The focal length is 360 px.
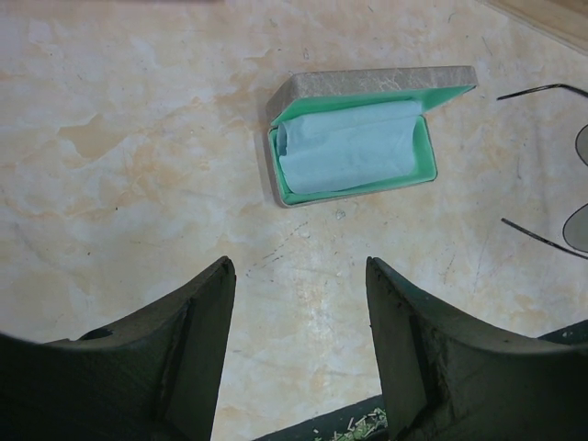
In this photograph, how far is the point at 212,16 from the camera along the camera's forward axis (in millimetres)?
291

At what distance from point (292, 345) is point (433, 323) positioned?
0.751ft

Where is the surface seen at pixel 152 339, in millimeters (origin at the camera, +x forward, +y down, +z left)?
(70, 23, 29)

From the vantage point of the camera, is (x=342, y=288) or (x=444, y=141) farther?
(x=444, y=141)

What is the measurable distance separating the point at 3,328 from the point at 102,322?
5.6cm

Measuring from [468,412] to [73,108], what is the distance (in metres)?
0.289

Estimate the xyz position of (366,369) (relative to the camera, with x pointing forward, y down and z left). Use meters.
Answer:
(0.315, 0.131, -0.059)

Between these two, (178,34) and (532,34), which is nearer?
(178,34)

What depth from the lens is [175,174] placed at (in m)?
0.271

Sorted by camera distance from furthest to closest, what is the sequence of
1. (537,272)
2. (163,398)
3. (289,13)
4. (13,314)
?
1. (537,272)
2. (289,13)
3. (13,314)
4. (163,398)

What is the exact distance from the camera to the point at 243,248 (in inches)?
11.23

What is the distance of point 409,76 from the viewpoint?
25.2 centimetres

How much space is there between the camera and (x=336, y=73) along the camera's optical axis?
0.758ft

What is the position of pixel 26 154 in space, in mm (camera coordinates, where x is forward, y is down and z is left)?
(238, -44, 183)

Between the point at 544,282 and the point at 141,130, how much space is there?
44.2cm

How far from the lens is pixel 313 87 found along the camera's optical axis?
0.736 ft

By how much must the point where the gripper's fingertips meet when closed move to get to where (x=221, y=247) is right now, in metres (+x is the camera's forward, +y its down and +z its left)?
(0.130, 0.001, 0.061)

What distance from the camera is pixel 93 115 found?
0.254 metres

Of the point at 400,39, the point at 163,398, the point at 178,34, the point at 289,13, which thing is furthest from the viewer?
the point at 400,39

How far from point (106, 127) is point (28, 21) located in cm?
8.5

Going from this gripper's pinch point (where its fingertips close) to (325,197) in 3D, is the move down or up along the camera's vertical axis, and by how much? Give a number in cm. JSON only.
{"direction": "up", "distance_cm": 3.9}

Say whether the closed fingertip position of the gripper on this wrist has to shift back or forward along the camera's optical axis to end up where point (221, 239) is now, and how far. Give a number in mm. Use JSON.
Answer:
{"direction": "forward", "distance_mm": 130}

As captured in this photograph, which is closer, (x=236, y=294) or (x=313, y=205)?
(x=236, y=294)

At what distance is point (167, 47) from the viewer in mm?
276

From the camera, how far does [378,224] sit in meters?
0.331

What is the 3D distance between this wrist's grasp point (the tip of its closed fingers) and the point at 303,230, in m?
0.156

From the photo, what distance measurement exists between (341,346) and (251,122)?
0.670ft
